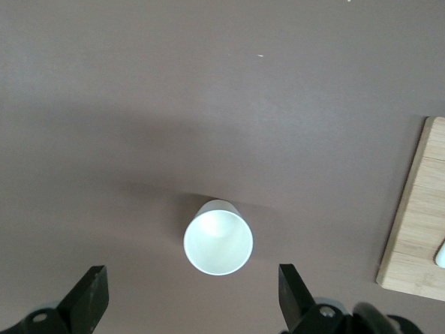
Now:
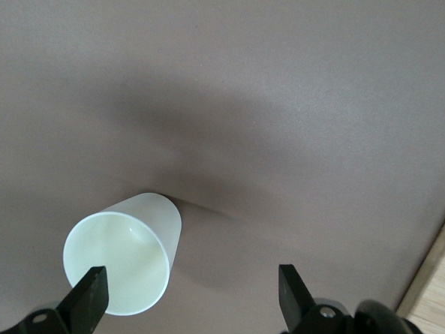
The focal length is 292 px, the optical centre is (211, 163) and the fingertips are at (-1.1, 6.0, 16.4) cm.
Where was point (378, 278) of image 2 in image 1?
[369, 232]
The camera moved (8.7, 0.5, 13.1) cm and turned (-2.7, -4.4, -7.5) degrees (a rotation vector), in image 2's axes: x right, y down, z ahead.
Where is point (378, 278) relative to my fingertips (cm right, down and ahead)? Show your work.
Match in image 1: (369, 232)
Lens distortion: small
Corrected for the turn = (369, 232) rotated by (2.7, 4.4, 7.5) degrees = (387, 242)
Shift in y = 242 − 278 = -36 px
Pixels from centre = 242 − 163 = 79 px
Depth = (focal length × move down − pixels from centre × move ahead) ÷ shift = (292 × 0.5 − 79 × 13.1) ÷ (-36) = (146 − 1034.9) ÷ (-36) = -888.9 ÷ (-36) = 24.7 cm
Right of the camera ≈ 14.4 cm
Down from the camera ≈ 9.8 cm
From the fingertips = (right, down, depth) − fingertips = (14.4, 9.8, 24.7) − (-1.1, 6.0, 16.4) = (15.5, 3.8, 8.3) cm
If I closed now, would that point be between the fingertips? no
